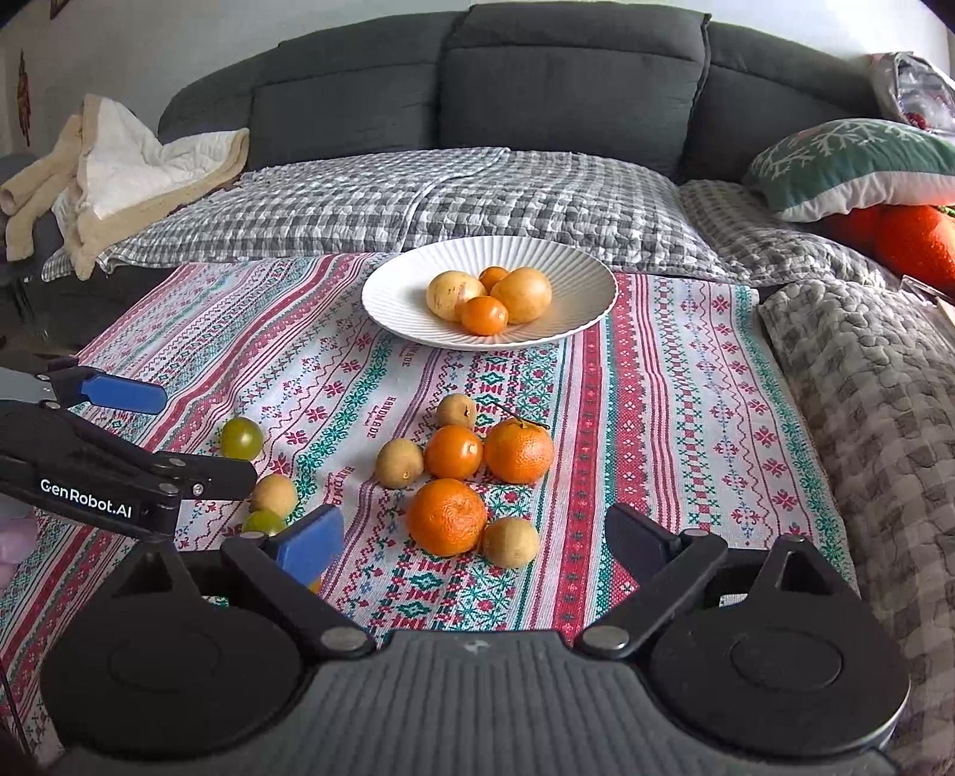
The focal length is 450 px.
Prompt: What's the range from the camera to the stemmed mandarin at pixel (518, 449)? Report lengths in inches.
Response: Estimated at 9.0 in.

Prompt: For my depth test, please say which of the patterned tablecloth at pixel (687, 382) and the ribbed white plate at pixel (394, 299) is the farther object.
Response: The ribbed white plate is the farther one.

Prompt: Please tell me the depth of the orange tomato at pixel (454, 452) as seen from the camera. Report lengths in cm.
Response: About 23.3 cm.

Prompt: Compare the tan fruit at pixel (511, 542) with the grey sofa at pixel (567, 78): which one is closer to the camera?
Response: The tan fruit is closest.

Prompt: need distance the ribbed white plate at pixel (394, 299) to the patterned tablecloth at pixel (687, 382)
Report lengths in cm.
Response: That's roughly 24.2 cm.

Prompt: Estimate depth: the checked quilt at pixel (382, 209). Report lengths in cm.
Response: Maybe 49.8 cm.

